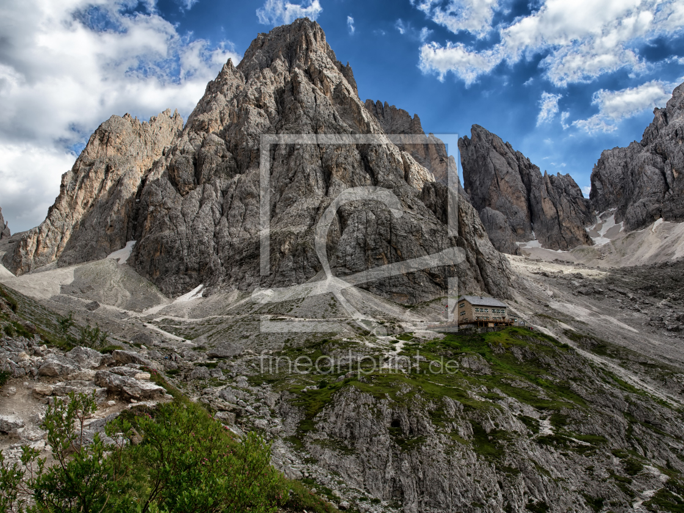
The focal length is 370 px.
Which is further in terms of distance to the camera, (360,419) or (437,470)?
(360,419)

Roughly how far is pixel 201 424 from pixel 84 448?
7.19 meters

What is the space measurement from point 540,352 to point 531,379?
1064 cm

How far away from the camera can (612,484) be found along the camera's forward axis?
35.5 metres

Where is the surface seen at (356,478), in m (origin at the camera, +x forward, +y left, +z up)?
(35.37, -1.51, -21.36)

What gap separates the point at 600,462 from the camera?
38877mm

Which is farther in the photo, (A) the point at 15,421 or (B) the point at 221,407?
(B) the point at 221,407

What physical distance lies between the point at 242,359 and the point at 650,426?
67150 mm

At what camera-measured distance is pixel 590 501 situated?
3438cm

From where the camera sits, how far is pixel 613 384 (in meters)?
63.9

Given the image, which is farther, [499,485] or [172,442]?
[499,485]

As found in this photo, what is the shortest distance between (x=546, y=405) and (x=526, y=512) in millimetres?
23194

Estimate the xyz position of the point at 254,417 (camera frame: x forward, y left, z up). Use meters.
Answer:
(44.21, 10.17, -19.14)

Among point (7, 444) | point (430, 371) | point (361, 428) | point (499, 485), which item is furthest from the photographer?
point (430, 371)

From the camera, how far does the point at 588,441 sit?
42.2 m

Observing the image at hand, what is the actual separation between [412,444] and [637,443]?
3214cm

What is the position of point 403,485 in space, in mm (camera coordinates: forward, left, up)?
(34569, -5842, -21687)

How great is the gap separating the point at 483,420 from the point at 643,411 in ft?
104

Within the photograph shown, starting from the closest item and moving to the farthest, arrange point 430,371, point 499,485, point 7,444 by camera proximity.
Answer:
point 7,444, point 499,485, point 430,371

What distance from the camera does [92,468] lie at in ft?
33.4

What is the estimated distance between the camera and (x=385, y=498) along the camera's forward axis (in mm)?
33528

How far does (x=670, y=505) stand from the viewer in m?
32.5

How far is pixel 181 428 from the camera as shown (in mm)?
14076
